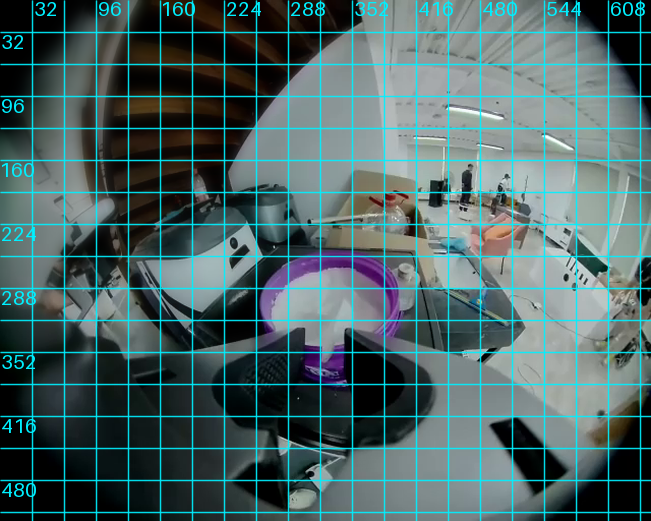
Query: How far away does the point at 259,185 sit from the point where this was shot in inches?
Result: Roughly 46.7 inches.
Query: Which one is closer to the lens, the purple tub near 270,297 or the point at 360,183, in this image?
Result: Looks like the purple tub near 270,297.
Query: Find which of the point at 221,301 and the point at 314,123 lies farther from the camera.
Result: The point at 314,123 is farther.
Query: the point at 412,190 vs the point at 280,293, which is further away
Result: The point at 412,190, by depth.
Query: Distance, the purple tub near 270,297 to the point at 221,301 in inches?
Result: They're about 12.7 inches apart.
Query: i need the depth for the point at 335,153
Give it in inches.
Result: Maybe 46.3 inches.
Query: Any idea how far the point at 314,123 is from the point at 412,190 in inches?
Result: It comes to 39.0 inches.
